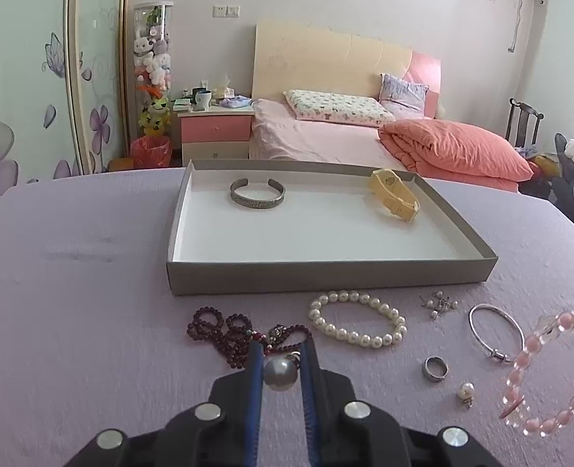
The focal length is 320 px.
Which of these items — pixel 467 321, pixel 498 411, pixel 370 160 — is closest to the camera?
pixel 498 411

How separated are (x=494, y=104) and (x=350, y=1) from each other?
5.639ft

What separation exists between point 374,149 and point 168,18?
152.5 centimetres

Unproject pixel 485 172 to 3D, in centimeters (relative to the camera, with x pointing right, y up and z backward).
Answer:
(92.2, 31.1, -127.7)

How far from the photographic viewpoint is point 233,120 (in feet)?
6.15

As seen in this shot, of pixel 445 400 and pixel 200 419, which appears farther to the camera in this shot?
pixel 445 400

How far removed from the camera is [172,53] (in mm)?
1823

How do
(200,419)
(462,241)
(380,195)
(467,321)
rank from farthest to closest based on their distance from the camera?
(380,195), (462,241), (467,321), (200,419)

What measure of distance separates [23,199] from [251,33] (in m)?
2.01

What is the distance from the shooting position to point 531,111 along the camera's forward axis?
205.4cm

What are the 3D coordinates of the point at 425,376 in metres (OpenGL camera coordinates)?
(0.105, -0.104, -0.208)

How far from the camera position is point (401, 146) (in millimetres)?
1516

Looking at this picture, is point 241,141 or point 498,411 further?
point 241,141

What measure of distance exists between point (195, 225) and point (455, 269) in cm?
26.9

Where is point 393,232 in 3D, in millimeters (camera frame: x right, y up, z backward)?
(125, 3, -363)

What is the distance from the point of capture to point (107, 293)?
23.9 cm

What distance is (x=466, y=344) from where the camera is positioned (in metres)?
0.24

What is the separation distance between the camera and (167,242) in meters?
0.30

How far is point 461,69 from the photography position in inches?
88.61

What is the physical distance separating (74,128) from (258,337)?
145.1 centimetres

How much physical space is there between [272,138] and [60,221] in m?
1.33

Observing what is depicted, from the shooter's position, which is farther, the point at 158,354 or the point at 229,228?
the point at 229,228

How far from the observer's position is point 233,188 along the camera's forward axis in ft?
1.29
